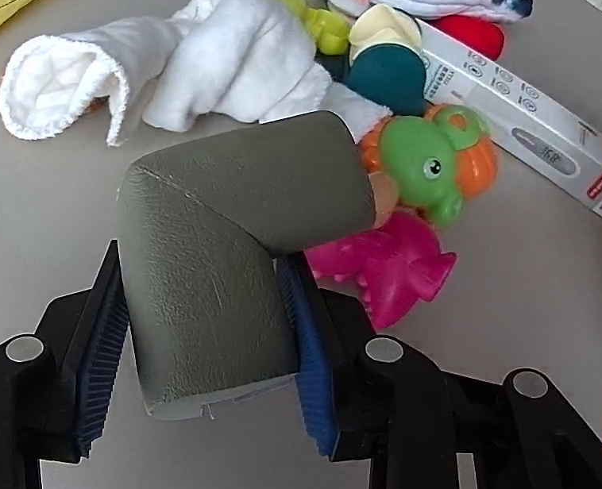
1. In this picture, how far from the camera is pixel <316, 314> (metres)? A rough figure will do. Tell me briefly.
Its depth is about 0.09 metres.
2. How far from the camera would you say pixel <325, 201> is (metres)? A rough figure will do. Tell me briefly.
0.11 metres, roughly.
3. Between pixel <479, 312> and pixel <563, 232>, how far is it (metres)? A rough figure will do. Tell me briefly.
0.08 metres or so.
4. how far away is pixel <376, 123> from the camera in this shot
Report lengths in metres. A rough figure will do. Tell me briefly.
Approximately 0.20 metres.
5. How far away does pixel <479, 312> sit from the point where this was shot (metres)? A rough figure will do. Tell me briefly.
It's roughly 0.19 metres from the lens.
6. Is pixel <563, 232> at a shallower depth than pixel <580, 348>? (yes/no)
no
7. Compute the depth of pixel <483, 209> in camera coordinates. Report lengths in metres. A rough figure will do. Tell me briefly.
Roughly 0.22 metres from the viewpoint.
